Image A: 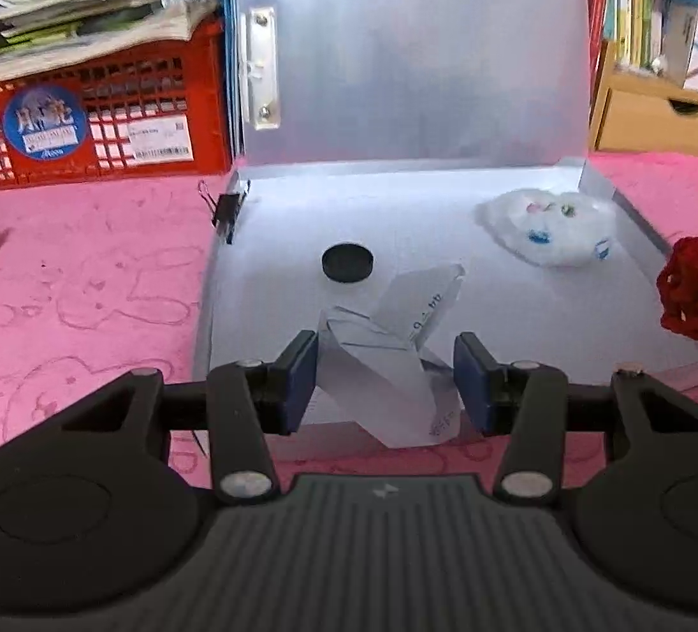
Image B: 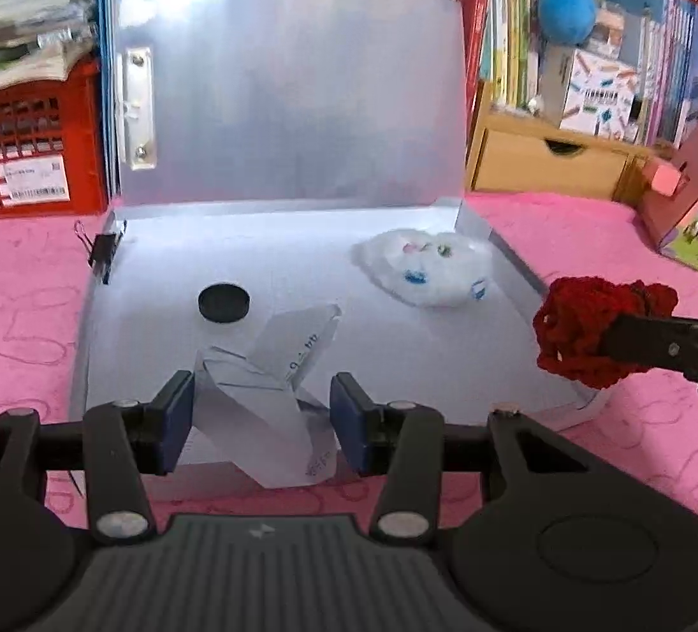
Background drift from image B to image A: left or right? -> right
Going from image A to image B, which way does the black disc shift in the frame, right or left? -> left
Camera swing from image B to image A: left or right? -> left
